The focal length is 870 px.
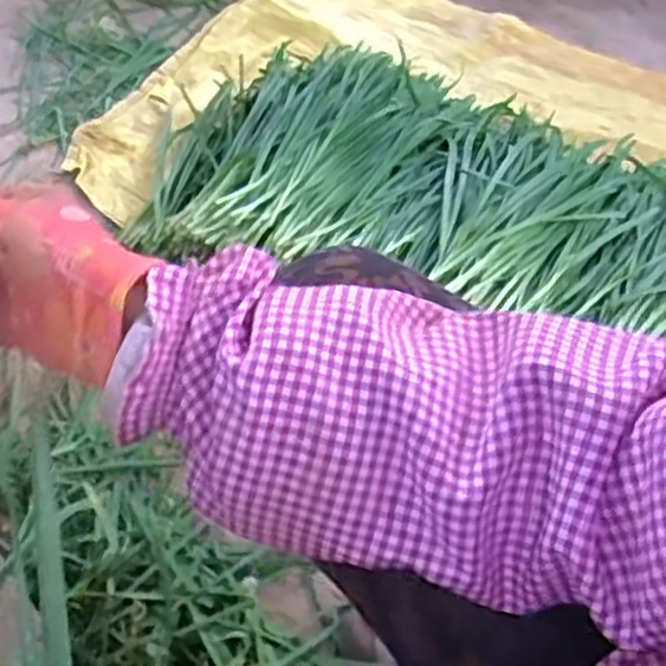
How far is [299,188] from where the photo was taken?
0.837 metres

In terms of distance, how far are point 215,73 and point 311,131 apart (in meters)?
0.237

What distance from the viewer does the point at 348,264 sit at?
45.3 centimetres

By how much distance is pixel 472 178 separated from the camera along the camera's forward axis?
0.857m

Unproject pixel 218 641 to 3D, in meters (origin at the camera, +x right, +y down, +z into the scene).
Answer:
(-0.087, 0.232, 0.672)

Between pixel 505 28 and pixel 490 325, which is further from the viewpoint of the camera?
pixel 505 28

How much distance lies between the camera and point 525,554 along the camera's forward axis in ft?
1.209

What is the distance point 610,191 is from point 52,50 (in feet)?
2.359

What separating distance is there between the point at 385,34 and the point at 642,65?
0.342 meters

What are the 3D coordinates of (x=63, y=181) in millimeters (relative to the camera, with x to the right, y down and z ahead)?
(-312, -176, 986)

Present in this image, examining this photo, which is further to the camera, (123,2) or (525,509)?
(123,2)

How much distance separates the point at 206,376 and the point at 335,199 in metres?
0.496

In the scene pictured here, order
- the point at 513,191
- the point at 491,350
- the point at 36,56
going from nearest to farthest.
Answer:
the point at 491,350
the point at 513,191
the point at 36,56

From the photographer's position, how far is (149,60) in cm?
111.9

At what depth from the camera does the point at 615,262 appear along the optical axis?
2.606ft

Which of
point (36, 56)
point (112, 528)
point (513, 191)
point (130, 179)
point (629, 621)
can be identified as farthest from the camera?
point (36, 56)

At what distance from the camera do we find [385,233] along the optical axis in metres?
0.814

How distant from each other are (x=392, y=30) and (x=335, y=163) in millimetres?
388

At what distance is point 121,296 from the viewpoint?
0.366m

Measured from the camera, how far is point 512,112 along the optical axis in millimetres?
1041

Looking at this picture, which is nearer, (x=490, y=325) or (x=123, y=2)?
(x=490, y=325)

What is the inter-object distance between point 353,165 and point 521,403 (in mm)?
552

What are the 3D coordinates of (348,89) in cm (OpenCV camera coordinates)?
(1.7, -27.1, 95.3)
